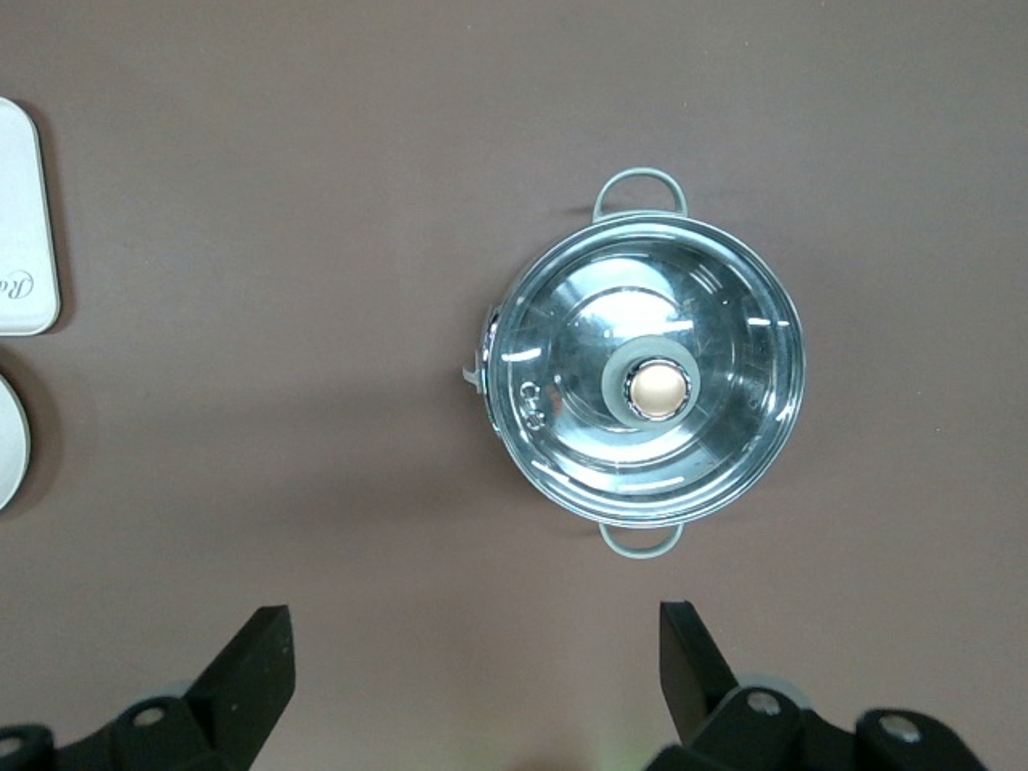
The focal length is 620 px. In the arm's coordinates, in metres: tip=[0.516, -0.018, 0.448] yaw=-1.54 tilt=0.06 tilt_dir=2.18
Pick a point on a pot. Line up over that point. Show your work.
Pot: at (636, 373)
Spot straight below the gripper: (522, 395)
Error right in the picture ≈ 0.082 m
Error up in the picture ≈ 0.028 m
Picture right, in the arm's axes = (cos(yaw), sin(yaw)) = (cos(-1.54), sin(-1.54)) = (0.031, -1.000)
Picture up, in the arm's axes = (-sin(yaw), cos(yaw)) = (1.000, 0.031)
Move = error right · picture right + error up · picture up = 0.082 · (0.031, -1.000) + 0.028 · (1.000, 0.031) = (0.031, -0.081) m
Target = tip + move = (0.516, -0.018) + (0.031, -0.081) = (0.547, -0.099) m
Distance to move = √(0.031² + (-0.081)²) = 0.087 m
Lined up before the move (within 0.02 m)? 0.087 ≥ 0.02, so no
